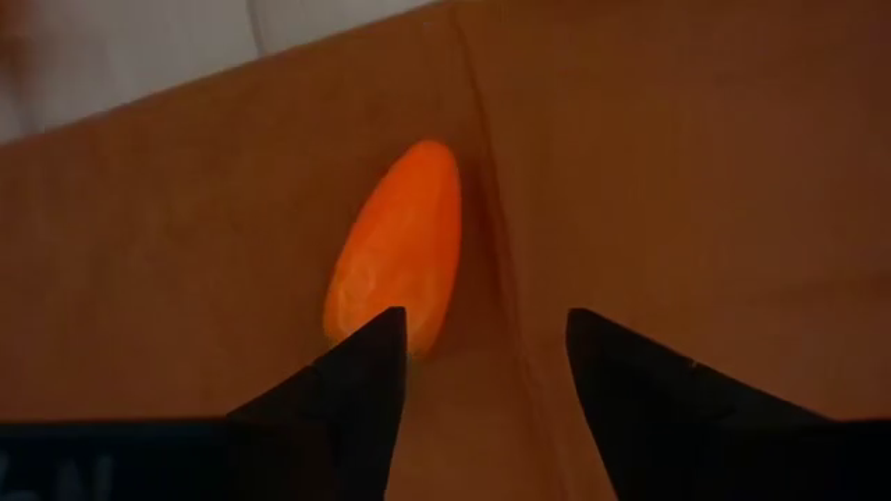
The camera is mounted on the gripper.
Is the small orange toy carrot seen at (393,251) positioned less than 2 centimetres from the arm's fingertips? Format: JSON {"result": false}
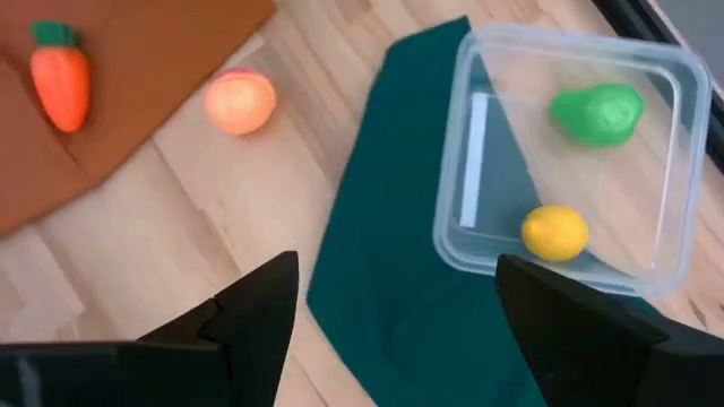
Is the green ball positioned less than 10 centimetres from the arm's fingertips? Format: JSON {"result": false}
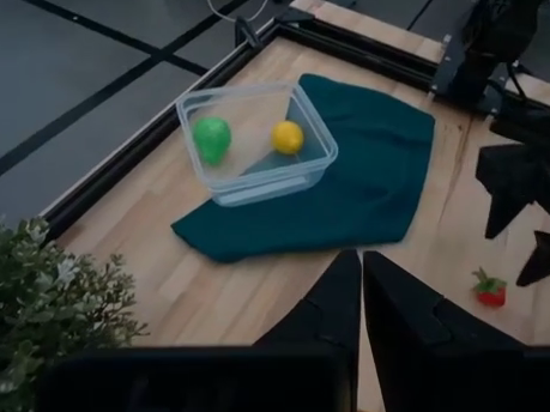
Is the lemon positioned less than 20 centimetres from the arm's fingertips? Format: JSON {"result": false}
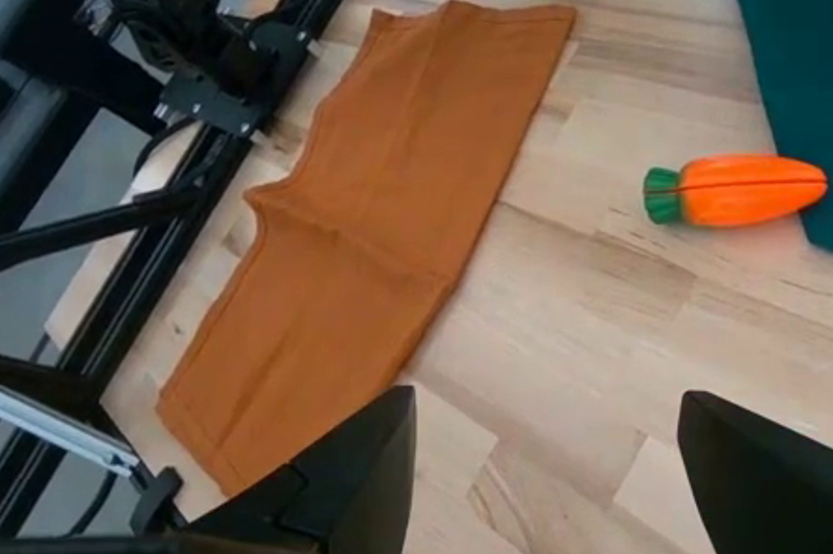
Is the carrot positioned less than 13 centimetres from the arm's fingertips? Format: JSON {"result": false}
